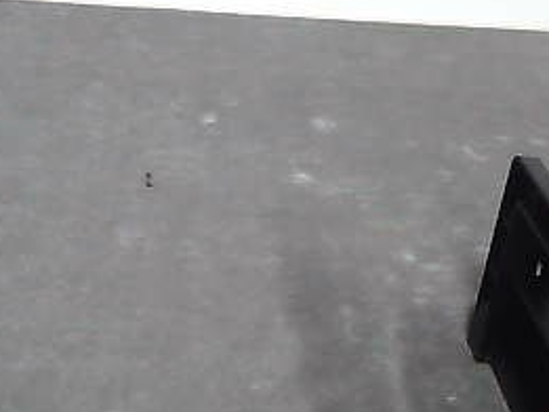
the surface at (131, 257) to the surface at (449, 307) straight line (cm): 13
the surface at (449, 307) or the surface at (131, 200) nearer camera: surface at (449, 307)
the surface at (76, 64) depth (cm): 61
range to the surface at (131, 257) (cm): 41
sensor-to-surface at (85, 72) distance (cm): 60
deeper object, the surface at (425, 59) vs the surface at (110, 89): surface at (425, 59)
